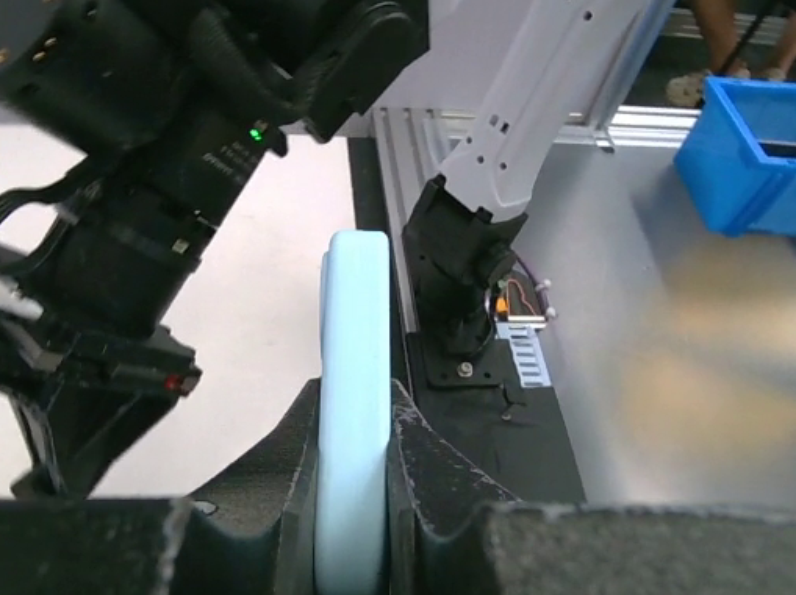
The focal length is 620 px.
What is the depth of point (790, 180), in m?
0.642
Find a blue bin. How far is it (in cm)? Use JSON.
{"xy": [745, 191], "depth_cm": 66.5}
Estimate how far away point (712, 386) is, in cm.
59.2
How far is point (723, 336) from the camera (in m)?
0.632
